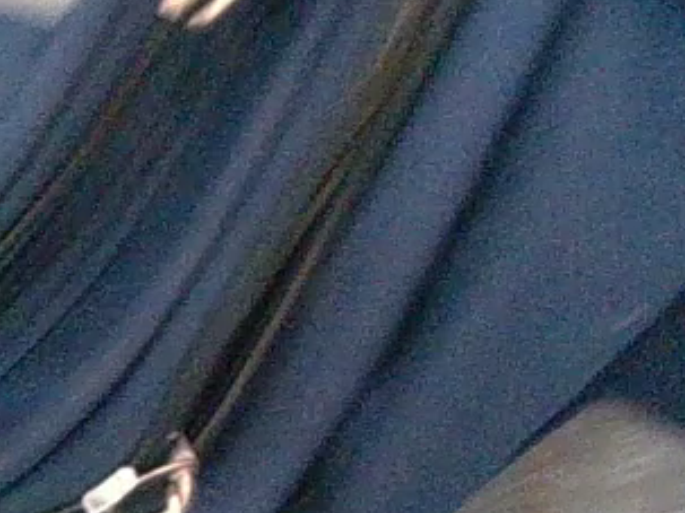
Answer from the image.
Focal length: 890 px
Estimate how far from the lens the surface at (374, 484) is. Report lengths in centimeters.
approximately 14.3 centimeters

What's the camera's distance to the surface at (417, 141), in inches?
approximately 5.2 inches

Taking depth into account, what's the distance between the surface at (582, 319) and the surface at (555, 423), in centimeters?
approximately 2.4 centimeters

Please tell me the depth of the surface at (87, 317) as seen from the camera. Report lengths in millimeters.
approximately 128 millimeters

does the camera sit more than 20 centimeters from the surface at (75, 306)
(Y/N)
N

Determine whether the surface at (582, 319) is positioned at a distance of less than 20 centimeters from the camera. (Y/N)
Y

